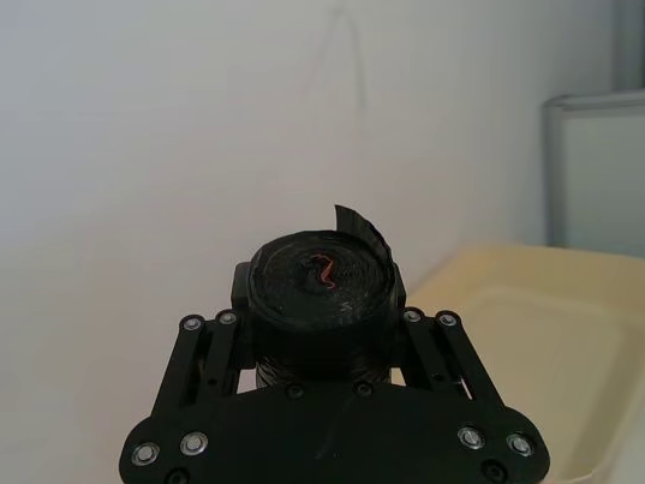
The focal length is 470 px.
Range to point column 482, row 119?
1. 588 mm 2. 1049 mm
1
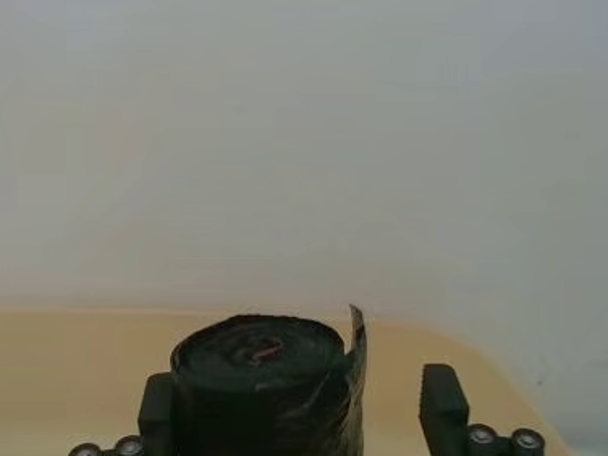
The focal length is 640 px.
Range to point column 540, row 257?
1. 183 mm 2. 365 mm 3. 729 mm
2
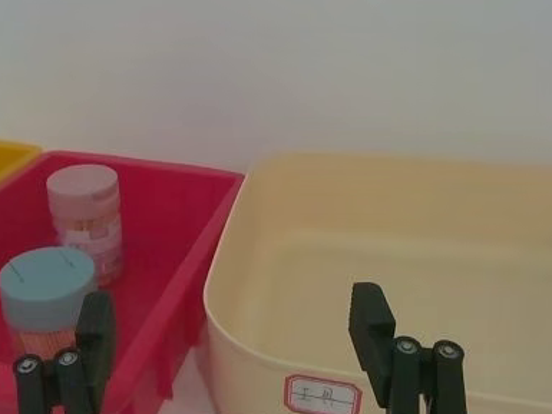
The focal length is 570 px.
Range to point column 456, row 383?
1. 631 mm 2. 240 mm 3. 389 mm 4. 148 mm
4
